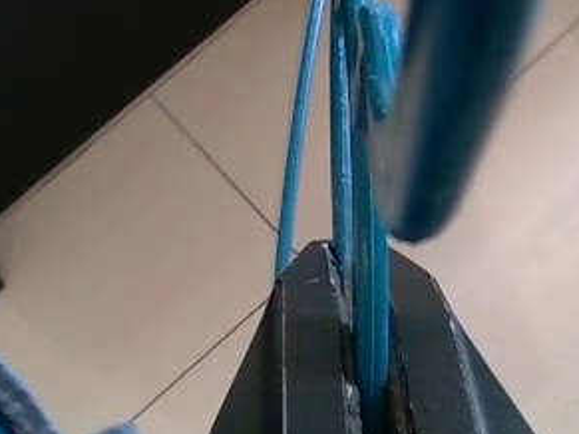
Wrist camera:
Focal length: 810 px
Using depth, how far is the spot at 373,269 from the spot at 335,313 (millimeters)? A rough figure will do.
6
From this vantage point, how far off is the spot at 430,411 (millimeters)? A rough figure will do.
73
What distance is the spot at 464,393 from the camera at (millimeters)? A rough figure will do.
75
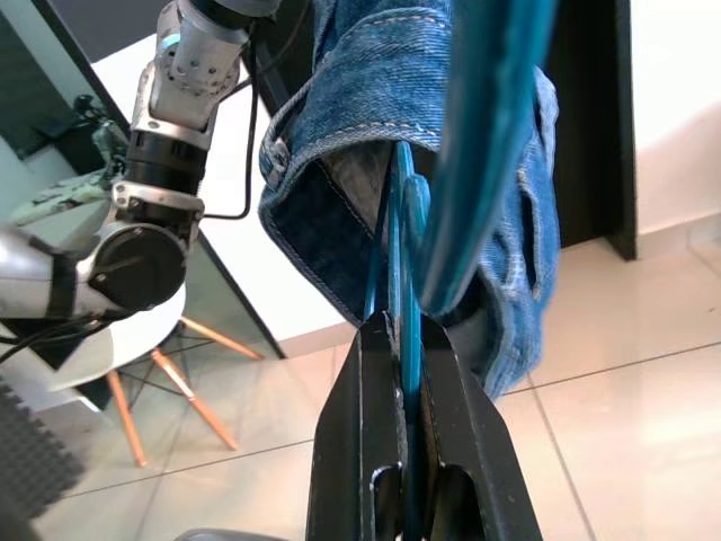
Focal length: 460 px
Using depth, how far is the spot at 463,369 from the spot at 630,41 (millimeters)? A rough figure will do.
1103
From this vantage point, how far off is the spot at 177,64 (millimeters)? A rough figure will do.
314
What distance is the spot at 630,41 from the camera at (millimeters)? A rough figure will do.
927
